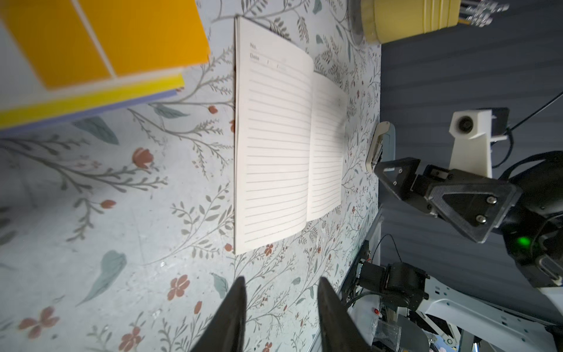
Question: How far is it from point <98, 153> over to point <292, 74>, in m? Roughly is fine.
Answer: 0.20

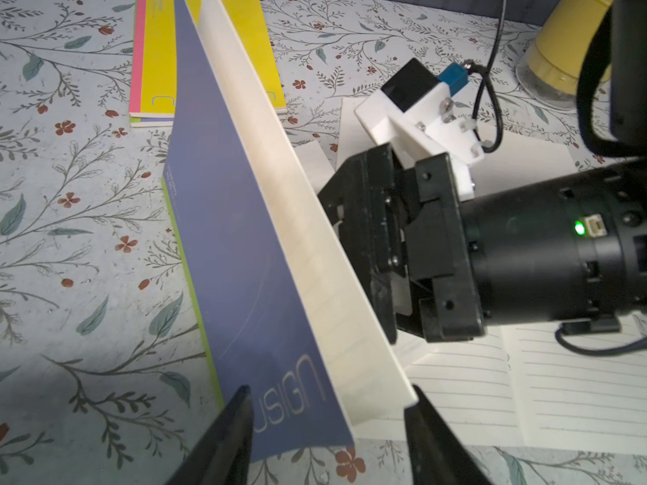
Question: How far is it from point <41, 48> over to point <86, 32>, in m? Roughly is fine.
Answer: 0.05

